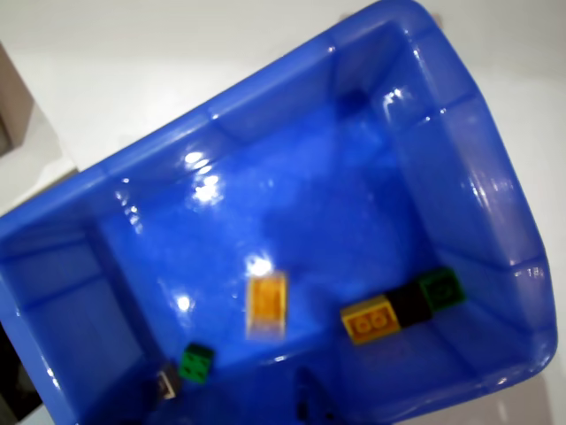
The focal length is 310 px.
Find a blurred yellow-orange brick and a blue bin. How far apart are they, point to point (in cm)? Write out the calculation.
Blurred yellow-orange brick: at (266, 305), depth ≈ 19.5 cm
Blue bin: at (478, 195), depth ≈ 11.1 cm
Offset in the image plane ≈ 10.2 cm
Depth offset = 19.5 - 11.1 = 8.4 cm
Straight-line distance = sqrt(offset in the image plane^2 + depth offset^2) = sqrt(10.2^2 + 8.4^2) = 13.2 cm
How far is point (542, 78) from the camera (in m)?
0.16
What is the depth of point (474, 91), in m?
0.11
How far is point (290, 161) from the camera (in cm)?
18.1
